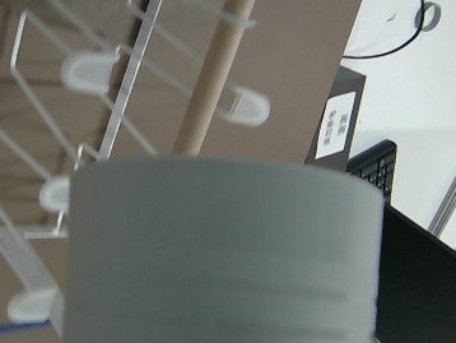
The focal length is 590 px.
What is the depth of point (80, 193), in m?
0.120
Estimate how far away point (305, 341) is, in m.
0.100
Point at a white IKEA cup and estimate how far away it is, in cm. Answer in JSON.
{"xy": [223, 274], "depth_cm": 9.8}
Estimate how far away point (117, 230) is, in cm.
10.8
